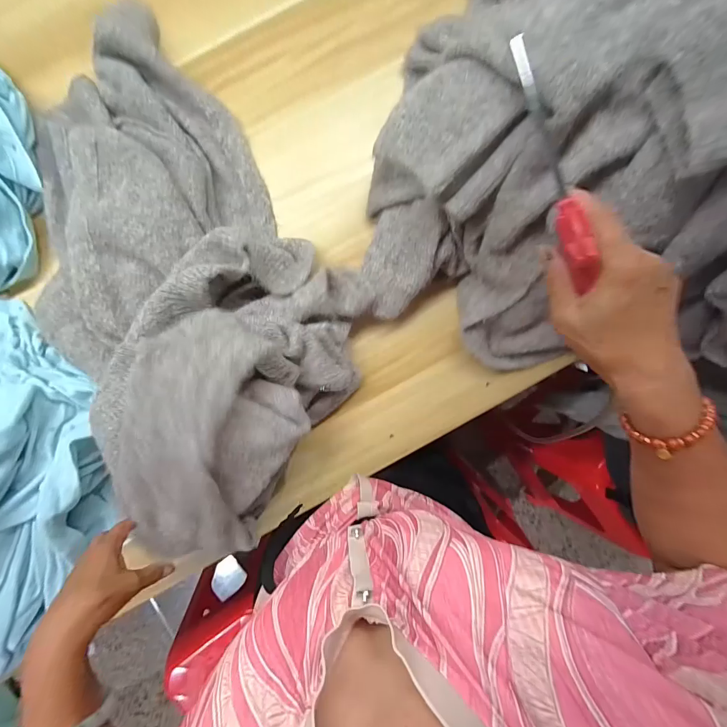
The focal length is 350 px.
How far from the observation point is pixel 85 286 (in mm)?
468

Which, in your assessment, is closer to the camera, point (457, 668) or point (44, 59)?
point (457, 668)

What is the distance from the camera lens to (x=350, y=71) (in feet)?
1.75

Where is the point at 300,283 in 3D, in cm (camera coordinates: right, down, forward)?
(-9.1, -11.5, 50.9)

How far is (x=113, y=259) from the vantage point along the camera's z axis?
0.48m

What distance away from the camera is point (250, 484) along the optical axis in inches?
18.63

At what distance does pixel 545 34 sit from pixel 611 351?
313 mm

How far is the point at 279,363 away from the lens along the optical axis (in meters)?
0.46

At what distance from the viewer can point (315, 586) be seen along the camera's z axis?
0.898 feet

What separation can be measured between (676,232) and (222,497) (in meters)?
0.60

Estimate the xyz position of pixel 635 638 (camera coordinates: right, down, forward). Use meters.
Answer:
(0.148, 0.150, 0.193)

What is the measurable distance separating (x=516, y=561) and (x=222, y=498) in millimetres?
363

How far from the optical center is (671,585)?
0.25 m

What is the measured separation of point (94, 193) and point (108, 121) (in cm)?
10.7

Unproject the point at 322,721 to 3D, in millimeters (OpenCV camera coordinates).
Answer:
(-20, 176, 175)

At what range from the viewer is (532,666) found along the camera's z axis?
183 mm

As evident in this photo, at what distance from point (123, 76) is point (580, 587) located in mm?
745

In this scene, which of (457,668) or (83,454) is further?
(83,454)

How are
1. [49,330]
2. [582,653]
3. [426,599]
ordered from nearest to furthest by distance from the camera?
1. [582,653]
2. [426,599]
3. [49,330]

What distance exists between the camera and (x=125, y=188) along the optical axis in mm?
470

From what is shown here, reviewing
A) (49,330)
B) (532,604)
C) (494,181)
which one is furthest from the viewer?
(49,330)

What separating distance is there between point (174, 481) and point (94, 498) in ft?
0.73

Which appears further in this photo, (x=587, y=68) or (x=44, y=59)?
(x=44, y=59)
